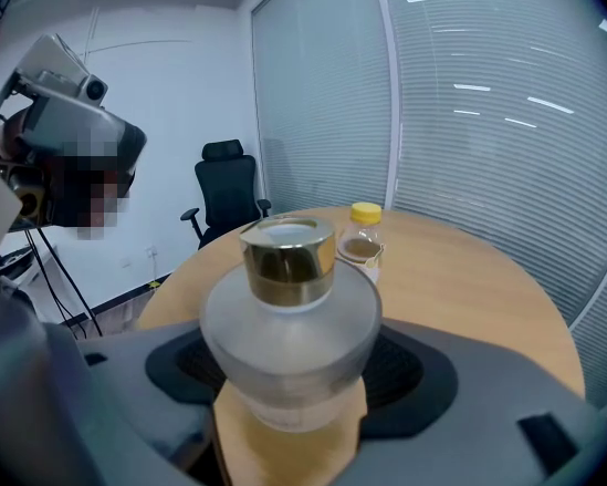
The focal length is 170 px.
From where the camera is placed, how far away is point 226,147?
1194 mm

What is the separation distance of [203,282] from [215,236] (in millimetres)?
1001

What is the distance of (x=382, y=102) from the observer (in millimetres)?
570

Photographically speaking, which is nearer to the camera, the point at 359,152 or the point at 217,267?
the point at 217,267

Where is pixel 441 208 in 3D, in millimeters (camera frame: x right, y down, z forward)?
(594, -136, 595)

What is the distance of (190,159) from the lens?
43.90 inches

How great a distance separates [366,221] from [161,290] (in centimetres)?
42.9

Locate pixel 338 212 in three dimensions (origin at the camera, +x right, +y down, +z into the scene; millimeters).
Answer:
(158, -136, 724)

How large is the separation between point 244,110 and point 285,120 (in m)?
0.548

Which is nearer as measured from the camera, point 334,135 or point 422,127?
point 422,127

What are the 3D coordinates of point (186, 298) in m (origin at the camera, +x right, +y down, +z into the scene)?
(-0.237, 0.117, 0.290)

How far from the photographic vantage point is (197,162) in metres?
1.157

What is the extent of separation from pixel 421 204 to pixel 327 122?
65.3 cm

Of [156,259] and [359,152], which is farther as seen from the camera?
[156,259]

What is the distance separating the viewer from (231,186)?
1.308m

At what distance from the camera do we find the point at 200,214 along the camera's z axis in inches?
52.99

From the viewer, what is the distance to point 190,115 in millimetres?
957

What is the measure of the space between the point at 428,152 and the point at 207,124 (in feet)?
5.114

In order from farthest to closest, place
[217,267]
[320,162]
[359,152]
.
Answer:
[320,162] → [359,152] → [217,267]

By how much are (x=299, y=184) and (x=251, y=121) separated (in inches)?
29.00

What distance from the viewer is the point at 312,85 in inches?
28.89

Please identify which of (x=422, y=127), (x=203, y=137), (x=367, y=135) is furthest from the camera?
(x=203, y=137)

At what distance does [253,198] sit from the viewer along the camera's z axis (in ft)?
4.622
